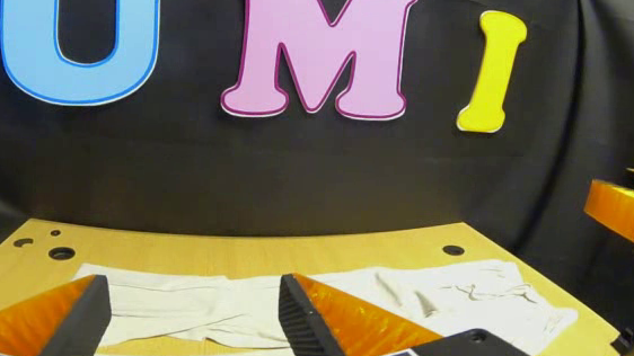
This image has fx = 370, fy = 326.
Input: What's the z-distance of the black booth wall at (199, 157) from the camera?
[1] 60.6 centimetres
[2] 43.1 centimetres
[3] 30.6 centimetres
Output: [1] 60.6 centimetres
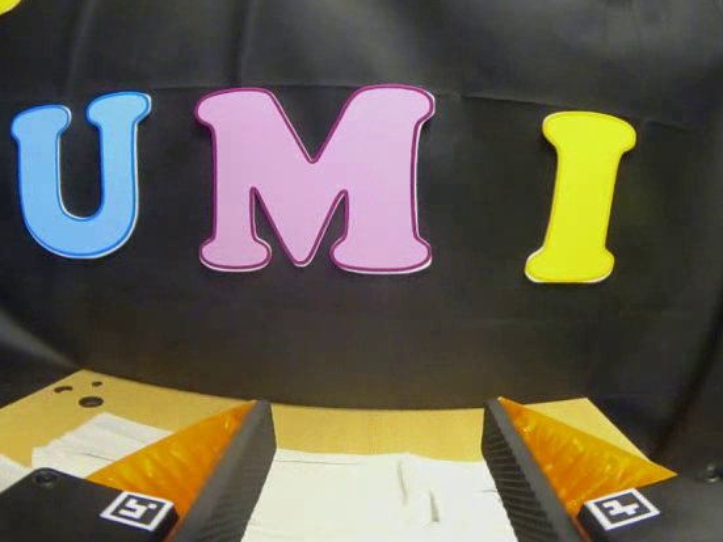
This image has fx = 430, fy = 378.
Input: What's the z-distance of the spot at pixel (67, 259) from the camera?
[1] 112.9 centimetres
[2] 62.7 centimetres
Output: [2] 62.7 centimetres
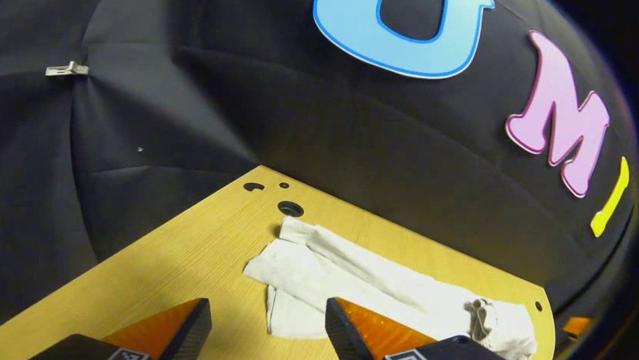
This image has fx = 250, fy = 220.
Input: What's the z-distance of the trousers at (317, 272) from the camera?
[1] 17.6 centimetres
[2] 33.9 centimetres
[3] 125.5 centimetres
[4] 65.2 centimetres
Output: [2] 33.9 centimetres
